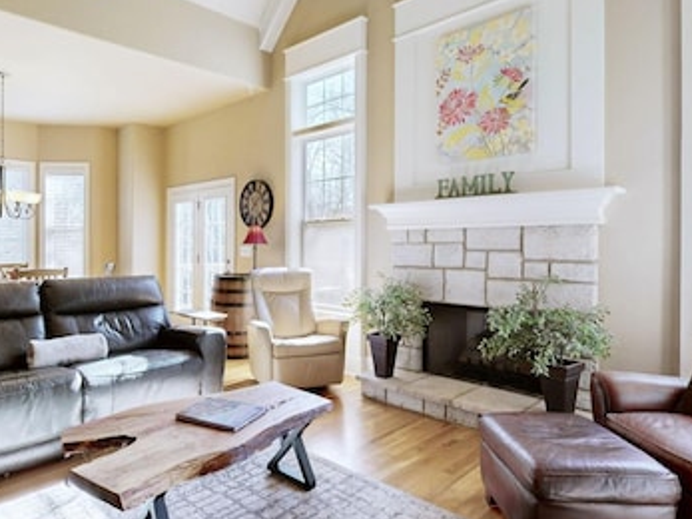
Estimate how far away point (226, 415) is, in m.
2.145
